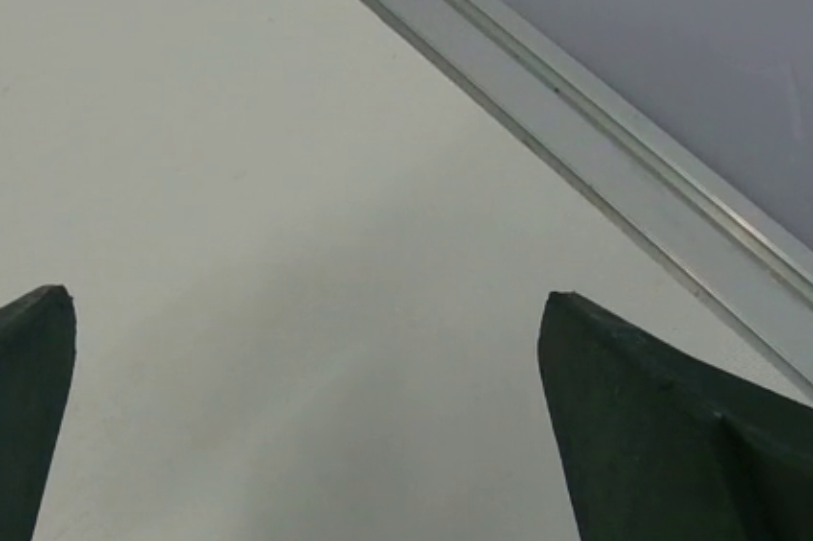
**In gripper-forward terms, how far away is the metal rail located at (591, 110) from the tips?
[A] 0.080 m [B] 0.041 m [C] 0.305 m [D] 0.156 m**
[D] 0.156 m

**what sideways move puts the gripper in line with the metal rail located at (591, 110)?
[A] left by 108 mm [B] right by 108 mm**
[B] right by 108 mm

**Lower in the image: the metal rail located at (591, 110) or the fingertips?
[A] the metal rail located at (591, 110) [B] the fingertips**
[B] the fingertips

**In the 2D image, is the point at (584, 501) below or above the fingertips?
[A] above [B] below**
[B] below

